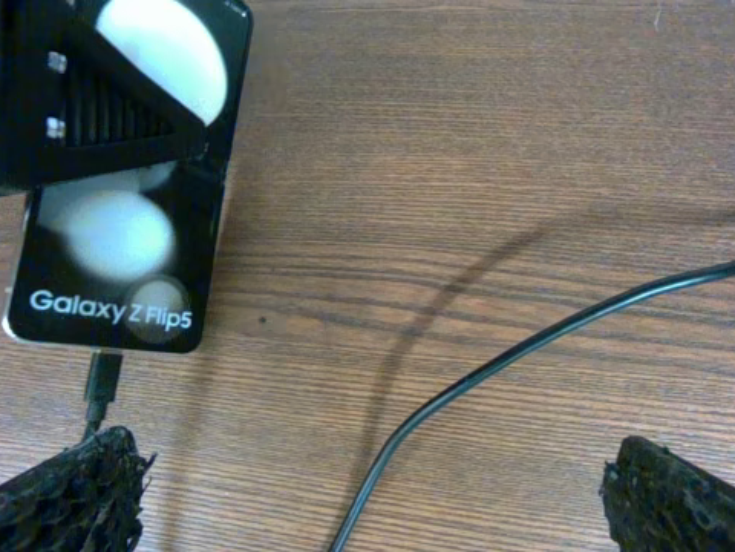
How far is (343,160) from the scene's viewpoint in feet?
0.769

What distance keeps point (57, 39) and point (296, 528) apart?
190 millimetres

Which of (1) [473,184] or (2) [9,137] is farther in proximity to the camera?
(1) [473,184]

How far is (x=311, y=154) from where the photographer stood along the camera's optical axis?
0.238m

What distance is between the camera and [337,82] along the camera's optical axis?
24.7 centimetres

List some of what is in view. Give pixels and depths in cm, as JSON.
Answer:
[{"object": "brown wooden table", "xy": [538, 138], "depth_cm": 22.3}]

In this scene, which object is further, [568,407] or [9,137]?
[568,407]

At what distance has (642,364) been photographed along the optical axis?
0.191m

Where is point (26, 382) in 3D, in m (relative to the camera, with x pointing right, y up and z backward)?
(-0.155, -0.048, -0.228)

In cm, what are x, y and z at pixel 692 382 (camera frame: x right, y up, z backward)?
(12.5, -4.1, -18.7)

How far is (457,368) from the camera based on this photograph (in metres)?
0.202

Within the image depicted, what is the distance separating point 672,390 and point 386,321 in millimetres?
115

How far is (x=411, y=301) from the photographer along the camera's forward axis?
0.212 metres

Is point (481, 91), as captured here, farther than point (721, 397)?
Yes

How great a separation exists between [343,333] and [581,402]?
0.099 meters

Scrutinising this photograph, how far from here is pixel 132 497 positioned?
0.308 ft

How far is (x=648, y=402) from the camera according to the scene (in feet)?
0.615

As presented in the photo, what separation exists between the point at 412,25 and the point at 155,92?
0.434 feet
